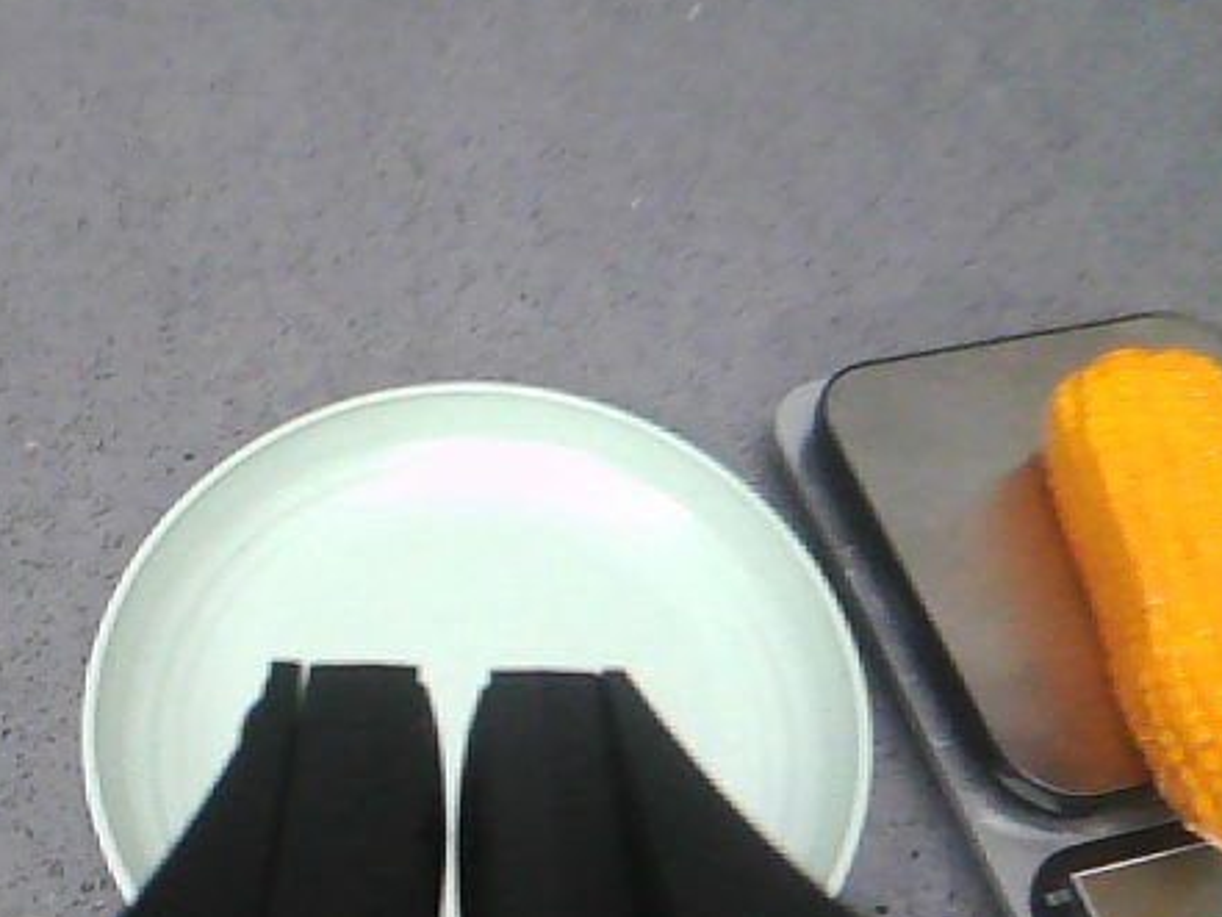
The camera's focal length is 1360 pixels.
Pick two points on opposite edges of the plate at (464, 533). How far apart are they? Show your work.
True size ≈ 19.9 cm
Opposite edges: (94, 641), (848, 635)
Size in the image = √((848 - 94)² + (641 - 635)²) = 754 px
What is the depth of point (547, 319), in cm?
47.4
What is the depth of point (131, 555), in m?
0.402
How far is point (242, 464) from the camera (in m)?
0.391
